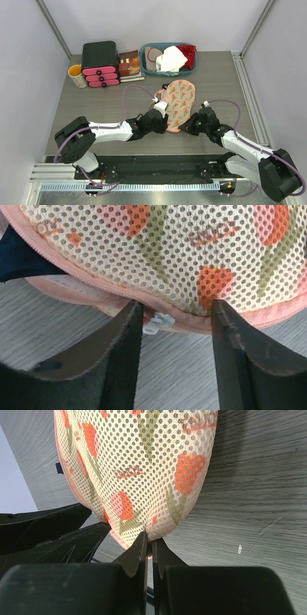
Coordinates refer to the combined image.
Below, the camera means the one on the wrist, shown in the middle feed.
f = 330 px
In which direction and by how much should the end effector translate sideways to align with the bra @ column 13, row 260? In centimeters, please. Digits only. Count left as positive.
+6.3
